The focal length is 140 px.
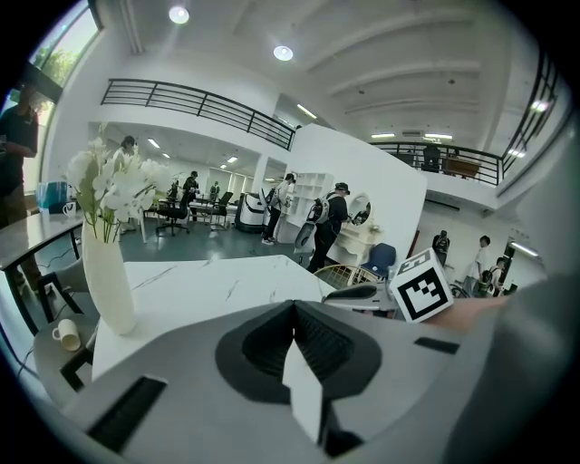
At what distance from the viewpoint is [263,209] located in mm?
3479

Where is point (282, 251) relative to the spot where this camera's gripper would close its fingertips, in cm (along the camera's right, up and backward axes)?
(-17.6, -33.3, -276.9)

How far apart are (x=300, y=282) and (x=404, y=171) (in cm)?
246.1

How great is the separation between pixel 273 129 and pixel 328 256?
13.744ft

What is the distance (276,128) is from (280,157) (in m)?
0.955

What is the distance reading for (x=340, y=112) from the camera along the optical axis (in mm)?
4526

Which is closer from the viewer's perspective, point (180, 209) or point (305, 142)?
point (180, 209)

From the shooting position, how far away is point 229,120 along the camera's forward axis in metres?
2.964

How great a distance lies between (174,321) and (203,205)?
374.7cm

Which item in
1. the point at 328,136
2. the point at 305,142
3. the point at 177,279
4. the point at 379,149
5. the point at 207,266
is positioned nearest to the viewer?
the point at 177,279

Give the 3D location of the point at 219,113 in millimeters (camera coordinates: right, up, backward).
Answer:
(-1902, 3241, -2752)

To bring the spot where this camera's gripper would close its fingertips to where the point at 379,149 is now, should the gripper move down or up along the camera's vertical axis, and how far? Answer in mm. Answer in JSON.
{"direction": "up", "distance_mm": 1561}

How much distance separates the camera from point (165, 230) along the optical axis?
2173mm

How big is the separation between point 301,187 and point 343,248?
182.8 centimetres

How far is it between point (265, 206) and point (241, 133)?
215.2 cm

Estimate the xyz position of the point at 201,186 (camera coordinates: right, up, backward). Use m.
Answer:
(-4.477, 2.389, -6.028)

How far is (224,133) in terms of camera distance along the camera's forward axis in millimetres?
2915

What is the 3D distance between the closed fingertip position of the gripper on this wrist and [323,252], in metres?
2.022

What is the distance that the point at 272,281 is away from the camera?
491 millimetres

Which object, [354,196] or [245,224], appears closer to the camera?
[354,196]

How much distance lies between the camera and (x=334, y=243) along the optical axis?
7.598 feet

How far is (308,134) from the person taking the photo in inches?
131.14

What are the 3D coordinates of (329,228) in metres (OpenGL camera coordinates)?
(0.581, 0.067, -1.981)

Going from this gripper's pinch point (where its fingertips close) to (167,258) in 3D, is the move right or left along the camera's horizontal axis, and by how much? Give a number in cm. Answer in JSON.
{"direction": "left", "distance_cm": 164.9}

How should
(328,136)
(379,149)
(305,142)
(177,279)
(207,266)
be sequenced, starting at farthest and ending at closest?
(305,142), (328,136), (379,149), (207,266), (177,279)

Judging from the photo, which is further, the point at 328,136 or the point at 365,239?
the point at 328,136

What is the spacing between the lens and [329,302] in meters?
0.227
